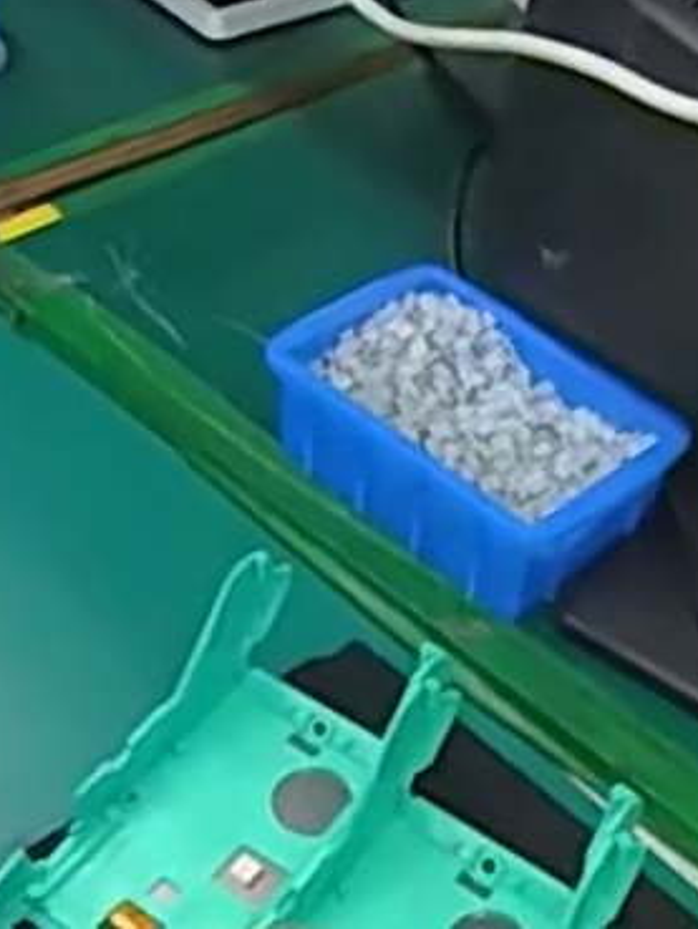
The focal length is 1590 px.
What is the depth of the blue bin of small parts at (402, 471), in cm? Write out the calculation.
Endpoints: (290, 322), (618, 541)
True size ≈ 15.6 cm
Size in the image = √((618 - 290)² + (541 - 322)²) = 394 px
Depth = focal length · true size / size in the image = 1590 · 15.6 / 394 = 63.0 cm
